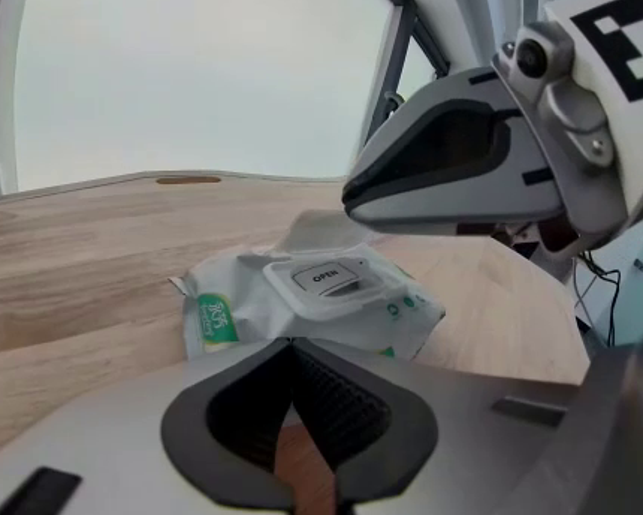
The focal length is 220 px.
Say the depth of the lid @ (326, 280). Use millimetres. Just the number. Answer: 148
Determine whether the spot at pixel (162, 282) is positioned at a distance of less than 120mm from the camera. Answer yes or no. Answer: no
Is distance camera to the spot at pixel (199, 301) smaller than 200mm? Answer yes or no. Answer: yes
